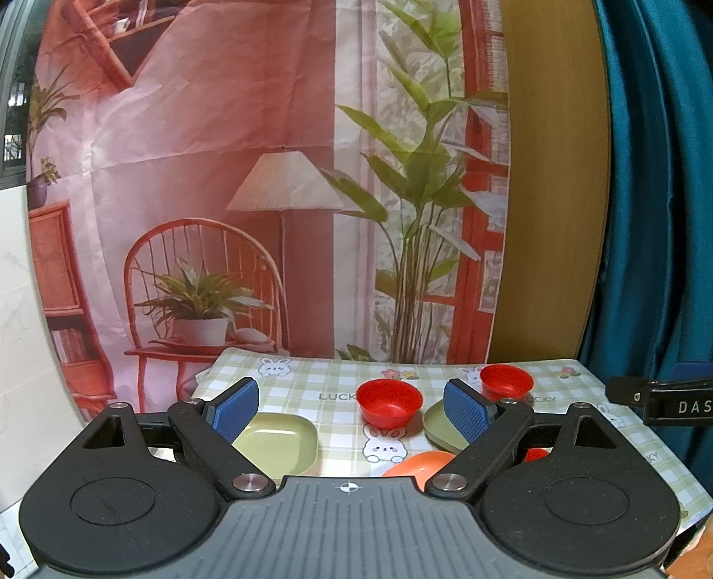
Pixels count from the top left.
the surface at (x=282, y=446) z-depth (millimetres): 499
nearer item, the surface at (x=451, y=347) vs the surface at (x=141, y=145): surface at (x=141, y=145)
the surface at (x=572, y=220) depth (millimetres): 716
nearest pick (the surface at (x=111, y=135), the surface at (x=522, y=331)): surface at (x=111, y=135)
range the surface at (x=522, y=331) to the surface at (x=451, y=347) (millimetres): 202
